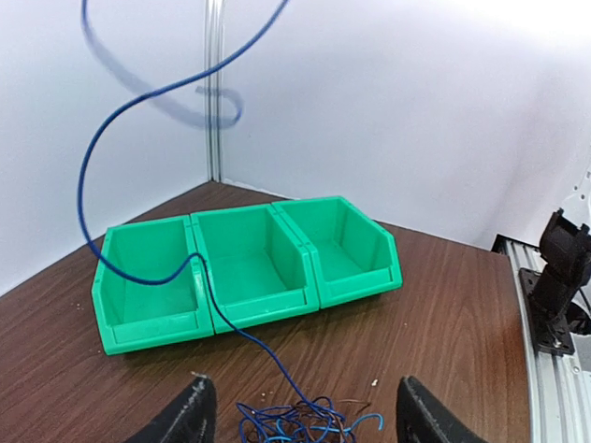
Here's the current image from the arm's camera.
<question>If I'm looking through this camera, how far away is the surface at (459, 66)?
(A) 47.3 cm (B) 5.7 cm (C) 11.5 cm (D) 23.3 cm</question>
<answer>(A)</answer>
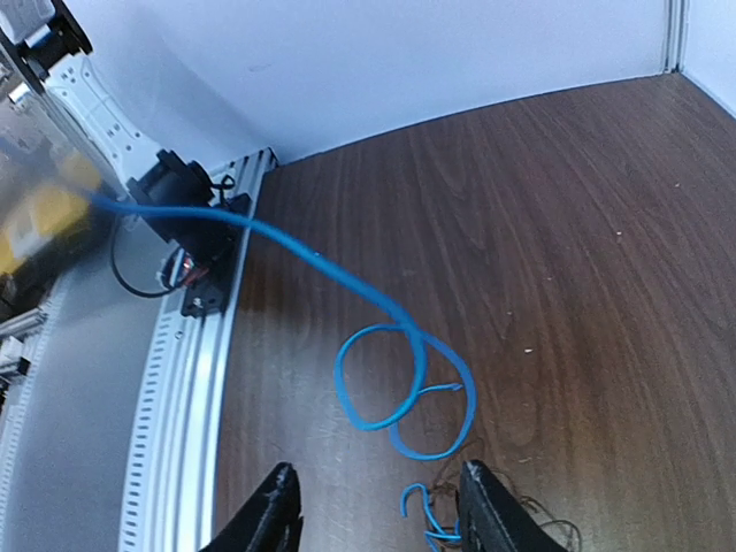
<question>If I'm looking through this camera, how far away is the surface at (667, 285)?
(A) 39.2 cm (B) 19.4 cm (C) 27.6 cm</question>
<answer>(C)</answer>
